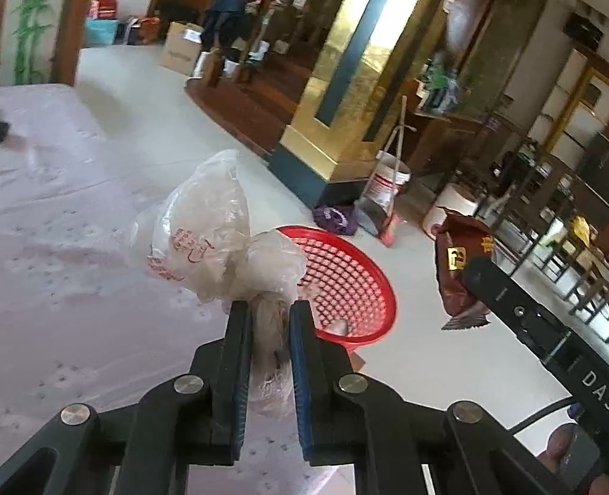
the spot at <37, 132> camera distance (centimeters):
50.0
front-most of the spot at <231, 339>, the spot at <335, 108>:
spot at <231, 339>
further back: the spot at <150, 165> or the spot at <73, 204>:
spot at <150, 165>
